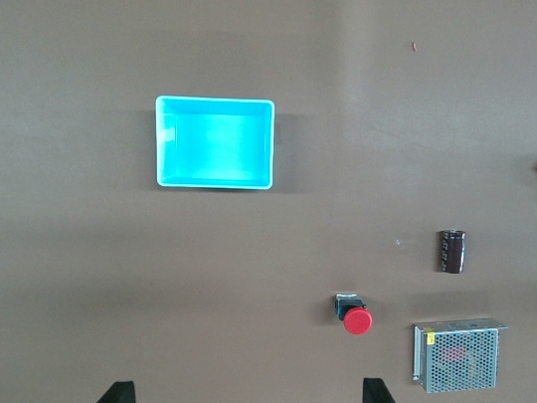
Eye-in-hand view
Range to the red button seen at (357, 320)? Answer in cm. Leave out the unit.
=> 51.8
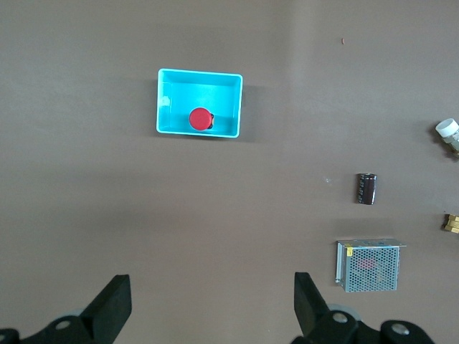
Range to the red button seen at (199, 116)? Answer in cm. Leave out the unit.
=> 47.1
